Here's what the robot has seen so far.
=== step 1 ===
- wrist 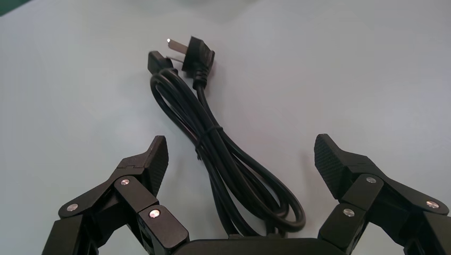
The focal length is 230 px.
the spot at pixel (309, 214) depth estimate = 0.171m
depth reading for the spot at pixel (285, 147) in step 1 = 0.197m
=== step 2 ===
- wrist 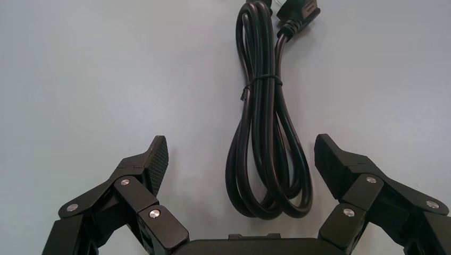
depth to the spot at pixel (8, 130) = 0.215m
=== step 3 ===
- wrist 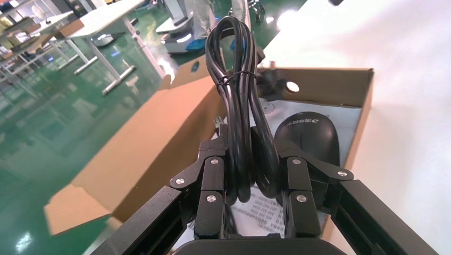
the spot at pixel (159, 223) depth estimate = 0.090m
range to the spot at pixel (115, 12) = 1.639m
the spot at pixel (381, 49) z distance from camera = 0.310m
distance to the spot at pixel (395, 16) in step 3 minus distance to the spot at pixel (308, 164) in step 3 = 0.226m
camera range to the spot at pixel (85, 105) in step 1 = 0.251m
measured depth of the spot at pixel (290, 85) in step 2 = 0.190m
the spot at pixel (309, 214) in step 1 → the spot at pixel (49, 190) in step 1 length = 0.228m
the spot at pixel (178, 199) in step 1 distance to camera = 0.189m
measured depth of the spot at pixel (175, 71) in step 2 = 0.212m
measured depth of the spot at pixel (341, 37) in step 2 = 0.204m
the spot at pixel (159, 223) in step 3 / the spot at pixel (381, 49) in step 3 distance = 0.355m
